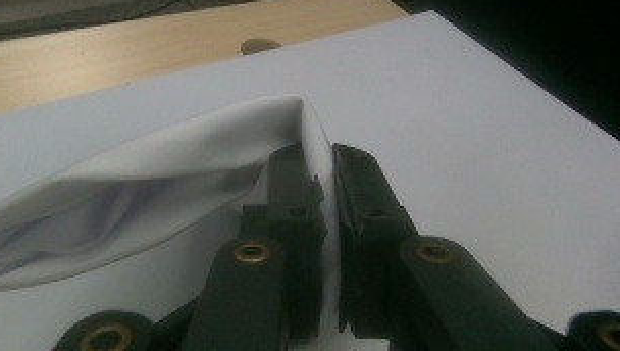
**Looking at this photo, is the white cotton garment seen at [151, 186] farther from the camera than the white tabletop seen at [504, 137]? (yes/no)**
No

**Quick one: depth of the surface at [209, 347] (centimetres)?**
5 centimetres

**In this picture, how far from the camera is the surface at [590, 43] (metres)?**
0.88 metres

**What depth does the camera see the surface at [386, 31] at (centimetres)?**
48 centimetres

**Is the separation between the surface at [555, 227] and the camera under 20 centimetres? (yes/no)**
No

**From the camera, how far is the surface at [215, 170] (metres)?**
0.11 metres

